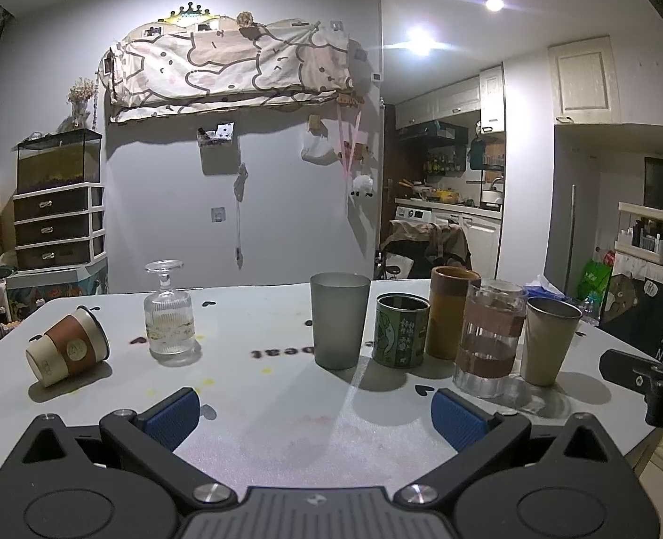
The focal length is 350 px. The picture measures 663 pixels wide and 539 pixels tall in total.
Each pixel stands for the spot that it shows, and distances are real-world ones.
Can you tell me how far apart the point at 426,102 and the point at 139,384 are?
3285 millimetres

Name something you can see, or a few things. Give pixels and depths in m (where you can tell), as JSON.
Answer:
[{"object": "tall brown cylindrical cup", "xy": [450, 319], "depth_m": 0.461}, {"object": "brown-sleeved cream paper cup", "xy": [67, 346], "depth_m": 0.336}, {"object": "frosted grey tumbler", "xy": [339, 326], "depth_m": 0.424}, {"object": "green printed tin can", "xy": [400, 336], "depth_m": 0.437}, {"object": "smooth beige metal cup", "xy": [548, 340], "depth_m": 0.376}, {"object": "ribbed clear glass goblet", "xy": [168, 317]}]

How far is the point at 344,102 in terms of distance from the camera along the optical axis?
4.283 feet

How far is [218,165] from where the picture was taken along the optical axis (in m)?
1.26

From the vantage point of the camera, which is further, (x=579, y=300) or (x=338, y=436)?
(x=579, y=300)

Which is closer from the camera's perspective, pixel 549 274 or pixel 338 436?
pixel 338 436

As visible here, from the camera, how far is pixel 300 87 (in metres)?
1.24

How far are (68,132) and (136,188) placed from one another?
370mm

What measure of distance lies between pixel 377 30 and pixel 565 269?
5.467ft

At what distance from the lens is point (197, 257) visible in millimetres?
1316

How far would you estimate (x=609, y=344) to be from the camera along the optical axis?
1.711 ft

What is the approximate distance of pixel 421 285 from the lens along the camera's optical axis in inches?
33.39

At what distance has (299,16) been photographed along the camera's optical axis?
3.935 feet

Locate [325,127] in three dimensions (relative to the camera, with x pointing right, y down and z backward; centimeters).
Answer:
(-1.8, -57.5, -133.8)

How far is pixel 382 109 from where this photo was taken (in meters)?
1.39

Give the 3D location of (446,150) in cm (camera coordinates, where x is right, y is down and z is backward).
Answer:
(117.9, -123.9, -333.2)

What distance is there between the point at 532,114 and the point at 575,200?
0.57m

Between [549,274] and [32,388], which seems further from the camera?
[549,274]
